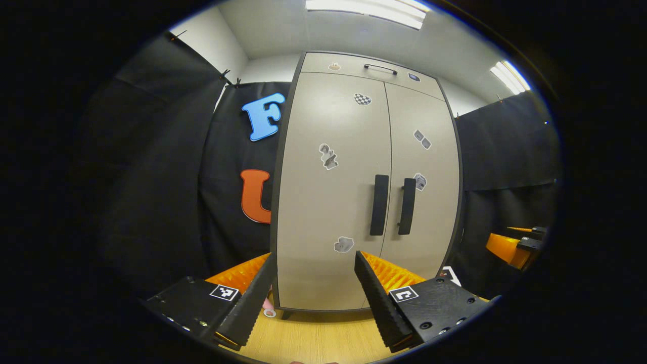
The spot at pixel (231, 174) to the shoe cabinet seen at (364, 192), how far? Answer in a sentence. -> The spot at pixel (231, 174) and the shoe cabinet seen at (364, 192) are 63.8 cm apart.
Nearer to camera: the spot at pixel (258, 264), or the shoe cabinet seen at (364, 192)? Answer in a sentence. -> The nearer to the camera, of the spot at pixel (258, 264) and the shoe cabinet seen at (364, 192), is the spot at pixel (258, 264).
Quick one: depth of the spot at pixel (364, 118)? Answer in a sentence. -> Along the camera's viewing axis, the spot at pixel (364, 118) is 33.7 cm out.
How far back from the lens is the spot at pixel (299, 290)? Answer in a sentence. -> The distance from the camera to the spot at pixel (299, 290) is 31.5 cm.
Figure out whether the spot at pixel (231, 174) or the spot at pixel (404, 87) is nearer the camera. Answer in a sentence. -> Comparing the spot at pixel (404, 87) and the spot at pixel (231, 174), the smaller distance from the camera belongs to the spot at pixel (404, 87).
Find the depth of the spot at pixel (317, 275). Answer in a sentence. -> In this image, the depth of the spot at pixel (317, 275) is roughly 31.8 cm.
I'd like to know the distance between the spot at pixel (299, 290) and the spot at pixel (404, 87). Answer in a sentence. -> The direct distance between the spot at pixel (299, 290) and the spot at pixel (404, 87) works out to 69.2 cm.
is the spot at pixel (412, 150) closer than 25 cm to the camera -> No.
